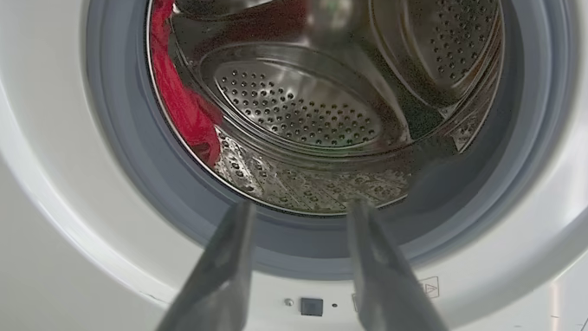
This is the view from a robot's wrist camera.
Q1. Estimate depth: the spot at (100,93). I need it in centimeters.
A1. Its depth is about 33.4cm.

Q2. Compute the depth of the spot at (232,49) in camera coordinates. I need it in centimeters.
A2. It's 70.6cm away.

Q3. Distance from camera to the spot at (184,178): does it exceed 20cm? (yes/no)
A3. yes

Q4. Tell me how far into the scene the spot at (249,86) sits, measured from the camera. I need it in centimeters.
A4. Close to 72.9cm.

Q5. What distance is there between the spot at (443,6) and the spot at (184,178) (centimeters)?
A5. Around 44.4cm, point to point.

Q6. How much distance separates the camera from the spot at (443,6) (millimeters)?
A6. Roughly 608mm from the viewpoint.

